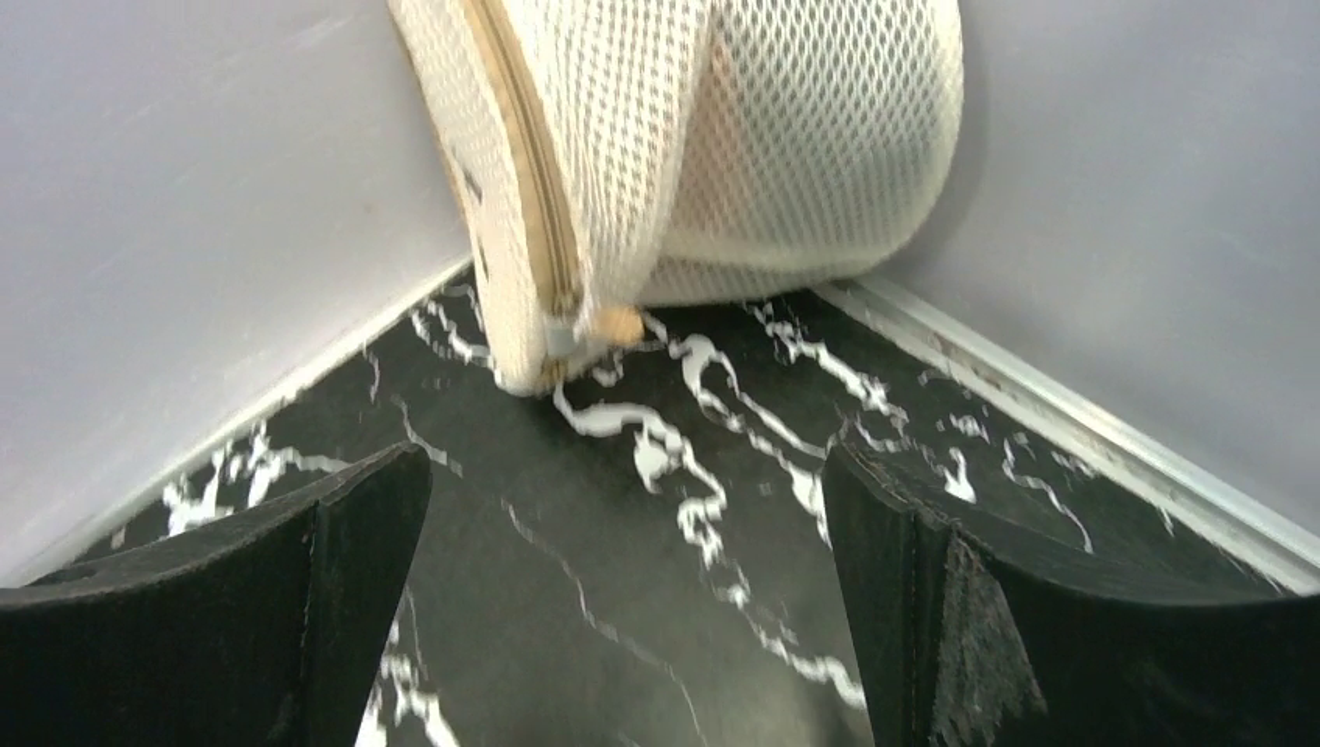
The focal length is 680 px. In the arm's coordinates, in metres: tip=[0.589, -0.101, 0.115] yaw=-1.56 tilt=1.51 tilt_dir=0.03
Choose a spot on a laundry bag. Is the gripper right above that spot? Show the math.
Laundry bag: pixel (695, 143)
Spot straight below the gripper: (680, 595)
Error right in the image ≈ 0.021 m
Error up in the image ≈ 0.106 m
Image right, in the arm's axes = (cos(yaw), sin(yaw)) = (cos(-1.56), sin(-1.56)) = (0.011, -1.000)
Image up, in the arm's axes = (-sin(yaw), cos(yaw)) = (1.000, 0.011)
Move = error right * image right + error up * image up = 0.021 * (0.011, -1.000) + 0.106 * (1.000, 0.011) = (0.106, -0.020) m
New position = tip + move = (0.589, -0.101) + (0.106, -0.020) = (0.695, -0.121) m
Length of the move = sqrt(0.106^2 + (-0.020)^2) = 0.108 m
Lined up (within 0.02 m)? 0.108 >= 0.02, so no
